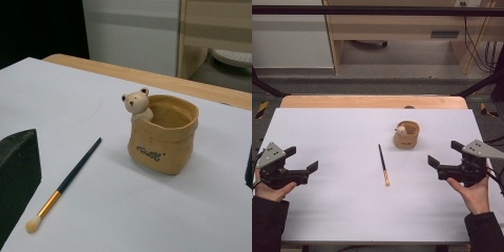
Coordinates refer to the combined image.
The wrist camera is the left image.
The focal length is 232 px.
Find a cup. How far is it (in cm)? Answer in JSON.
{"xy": [164, 135], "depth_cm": 25.0}
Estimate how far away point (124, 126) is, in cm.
37.7
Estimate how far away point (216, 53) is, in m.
1.832
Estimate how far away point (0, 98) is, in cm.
49.4
